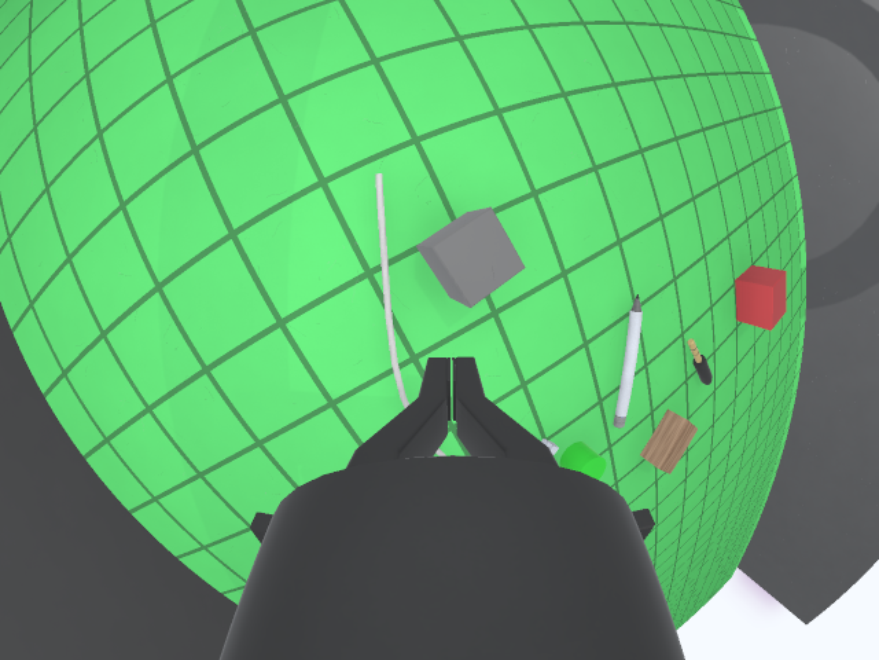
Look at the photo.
Report the distance the point at [381, 193] lies ahead of the fingertips along the gripper's heading. (in centimetres) Return JSON.
Answer: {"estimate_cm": 5.0}
Is it an upward or downward move in the gripper's image to point at the cylinder? Return JSON.
Answer: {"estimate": "down"}
Is the pen left or right of the robot hand? Return JSON.
Answer: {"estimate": "right"}
What distance separates the cylinder from the camera (centimetres)? Return JSON.
Answer: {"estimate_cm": 21.5}
how much further does the gripper need to advance to be level with the pen
(in centimetres) Return JSON.
Answer: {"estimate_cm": 7.3}
How big is the sideways gap from the hand to the block seen at [669, 442], and which way (centimetres)? Return JSON. Count right as positive.
Answer: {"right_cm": 19.1}
Figure out the distance from the fingertips to the plug seen at [701, 363]. (in centimetres) Return JSON.
Answer: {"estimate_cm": 25.0}
